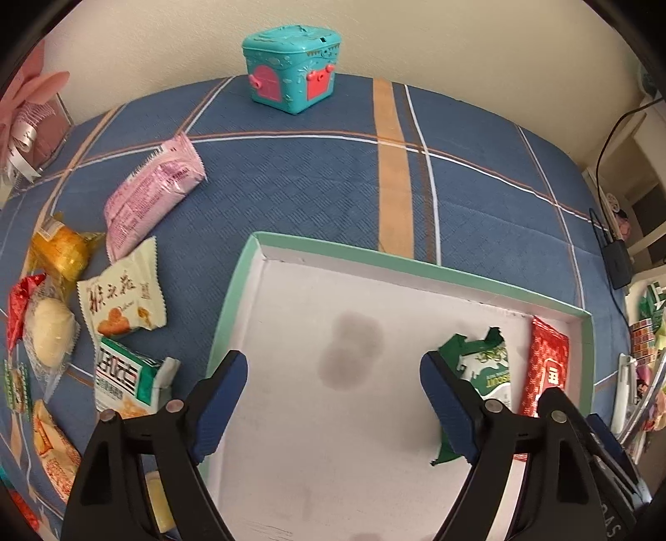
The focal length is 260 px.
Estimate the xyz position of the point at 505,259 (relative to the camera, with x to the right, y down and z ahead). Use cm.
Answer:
(14.4, -2.2, 17.6)

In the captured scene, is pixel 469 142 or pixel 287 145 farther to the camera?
pixel 469 142

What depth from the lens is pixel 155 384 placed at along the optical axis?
0.351ft

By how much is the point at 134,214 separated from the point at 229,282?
0.09m

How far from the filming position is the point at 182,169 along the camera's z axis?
14.6 centimetres

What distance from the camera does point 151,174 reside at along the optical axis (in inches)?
5.36

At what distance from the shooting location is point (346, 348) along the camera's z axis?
146 mm

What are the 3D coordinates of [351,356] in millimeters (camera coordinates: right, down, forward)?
(11, 41, 145)

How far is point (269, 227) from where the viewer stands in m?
0.17

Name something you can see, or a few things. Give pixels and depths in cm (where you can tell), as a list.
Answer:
- teal toy chest (291, 66)
- green biscuit packet (482, 370): 12.0 cm
- shallow green-rimmed tray (291, 240): 13.7 cm
- red packet (546, 370)

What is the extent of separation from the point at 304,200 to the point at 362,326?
0.313 feet

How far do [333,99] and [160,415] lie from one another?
0.987 feet

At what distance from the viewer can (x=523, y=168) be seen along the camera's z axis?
22.3 cm

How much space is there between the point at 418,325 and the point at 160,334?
168mm

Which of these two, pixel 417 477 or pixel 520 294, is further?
pixel 520 294

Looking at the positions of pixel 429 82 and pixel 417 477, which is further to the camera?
pixel 429 82

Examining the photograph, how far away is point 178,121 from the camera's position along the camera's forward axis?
0.20 m

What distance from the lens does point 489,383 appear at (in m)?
0.12
